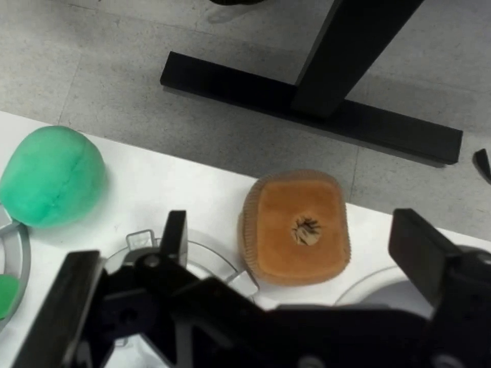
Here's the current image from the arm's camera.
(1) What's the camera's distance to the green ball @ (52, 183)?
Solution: Roughly 232 millimetres
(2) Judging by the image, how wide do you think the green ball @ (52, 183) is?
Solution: Roughly 59 millimetres
